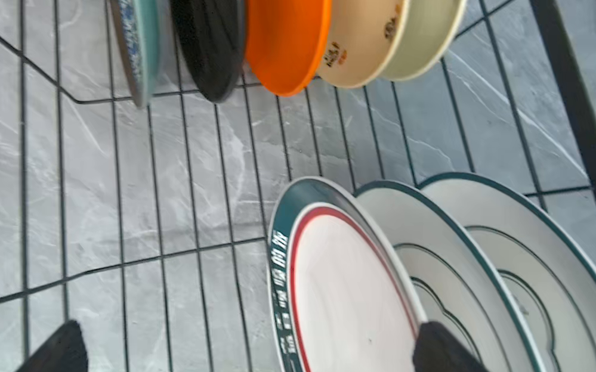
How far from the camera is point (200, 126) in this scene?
0.332m

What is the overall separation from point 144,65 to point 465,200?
20.6cm

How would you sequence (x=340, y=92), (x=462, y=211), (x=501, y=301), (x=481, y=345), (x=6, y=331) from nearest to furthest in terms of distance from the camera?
1. (x=501, y=301)
2. (x=481, y=345)
3. (x=462, y=211)
4. (x=6, y=331)
5. (x=340, y=92)

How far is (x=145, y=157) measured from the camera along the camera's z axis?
31.8cm

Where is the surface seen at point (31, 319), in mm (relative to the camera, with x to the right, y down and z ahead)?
(-192, 88, 289)

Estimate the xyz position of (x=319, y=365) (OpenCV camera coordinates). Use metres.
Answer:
(0.012, 0.114, 0.307)

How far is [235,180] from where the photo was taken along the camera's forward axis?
0.335m

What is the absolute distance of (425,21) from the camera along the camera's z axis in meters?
0.269

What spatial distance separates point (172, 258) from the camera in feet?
1.042

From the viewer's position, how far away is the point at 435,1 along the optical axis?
0.853ft

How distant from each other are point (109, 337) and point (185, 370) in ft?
0.196

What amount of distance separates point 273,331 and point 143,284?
0.106 m

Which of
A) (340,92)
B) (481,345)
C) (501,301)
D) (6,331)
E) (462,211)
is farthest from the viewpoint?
(340,92)

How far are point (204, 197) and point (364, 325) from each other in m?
0.147

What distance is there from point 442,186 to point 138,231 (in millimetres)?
222

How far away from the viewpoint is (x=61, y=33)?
12.15 inches

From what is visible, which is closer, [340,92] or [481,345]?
[481,345]

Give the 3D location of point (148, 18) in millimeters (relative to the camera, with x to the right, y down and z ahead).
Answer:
(-84, -88, 207)

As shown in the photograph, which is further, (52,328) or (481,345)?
(52,328)

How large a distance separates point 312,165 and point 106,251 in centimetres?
17.8

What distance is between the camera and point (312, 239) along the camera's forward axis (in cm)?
28.7

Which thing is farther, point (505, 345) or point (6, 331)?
point (6, 331)

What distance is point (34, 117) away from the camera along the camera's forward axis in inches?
11.75
